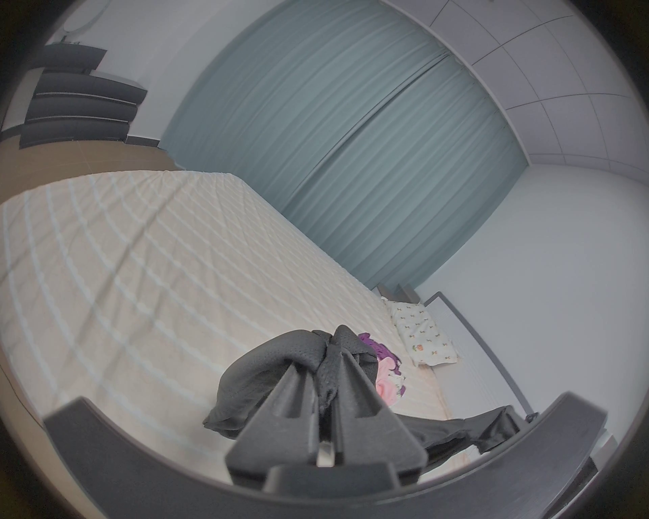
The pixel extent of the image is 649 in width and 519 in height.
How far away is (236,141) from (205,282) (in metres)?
1.59

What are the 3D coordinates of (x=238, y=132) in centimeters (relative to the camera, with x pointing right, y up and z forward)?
(-79.5, 118.0, 132.0)

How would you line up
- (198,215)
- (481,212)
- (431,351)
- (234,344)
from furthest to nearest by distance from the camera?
(481,212) → (431,351) → (198,215) → (234,344)

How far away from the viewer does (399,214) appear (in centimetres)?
156.0

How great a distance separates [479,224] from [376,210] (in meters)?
1.27

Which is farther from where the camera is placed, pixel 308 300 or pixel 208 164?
pixel 208 164

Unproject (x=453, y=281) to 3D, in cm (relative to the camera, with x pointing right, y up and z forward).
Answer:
(126.7, -21.8, 147.5)

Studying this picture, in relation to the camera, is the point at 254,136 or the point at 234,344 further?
the point at 254,136

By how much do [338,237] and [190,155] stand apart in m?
1.78

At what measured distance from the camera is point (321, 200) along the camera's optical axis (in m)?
1.54

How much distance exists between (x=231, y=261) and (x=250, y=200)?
648mm

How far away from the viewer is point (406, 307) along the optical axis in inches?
56.77

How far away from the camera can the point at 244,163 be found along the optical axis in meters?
1.43

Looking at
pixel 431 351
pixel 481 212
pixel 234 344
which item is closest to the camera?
pixel 234 344

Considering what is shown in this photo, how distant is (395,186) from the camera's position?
1463mm

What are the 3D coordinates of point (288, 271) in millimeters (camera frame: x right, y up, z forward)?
(-156, -53, 762)

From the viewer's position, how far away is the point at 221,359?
0.981 ft

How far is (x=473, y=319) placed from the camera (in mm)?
1070

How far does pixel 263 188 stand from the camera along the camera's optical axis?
1.51 metres

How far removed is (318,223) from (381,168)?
0.77 meters

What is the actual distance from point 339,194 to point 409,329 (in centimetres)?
126.0

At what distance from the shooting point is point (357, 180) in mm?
1461

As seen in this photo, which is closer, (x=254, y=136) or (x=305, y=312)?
(x=305, y=312)
